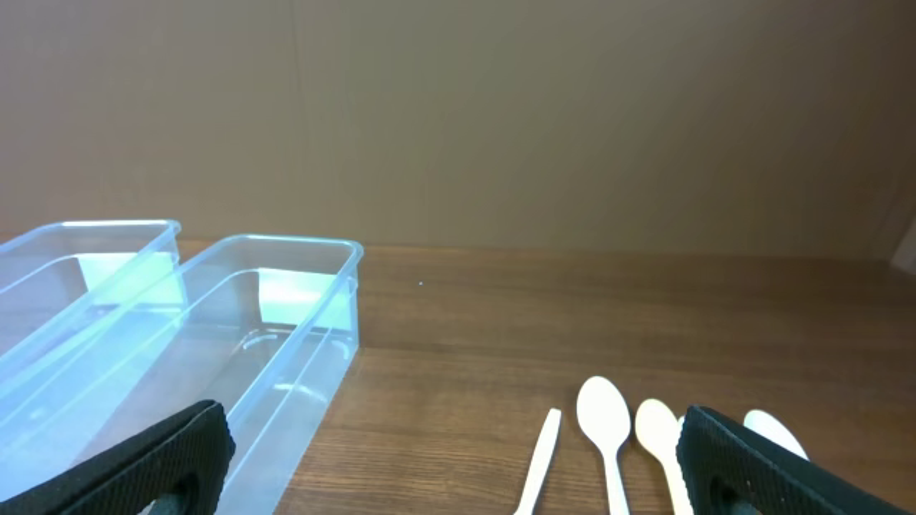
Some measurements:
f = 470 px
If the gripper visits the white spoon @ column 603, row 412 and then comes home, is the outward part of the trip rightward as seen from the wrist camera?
yes
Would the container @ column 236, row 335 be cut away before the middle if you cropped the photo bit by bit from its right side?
no
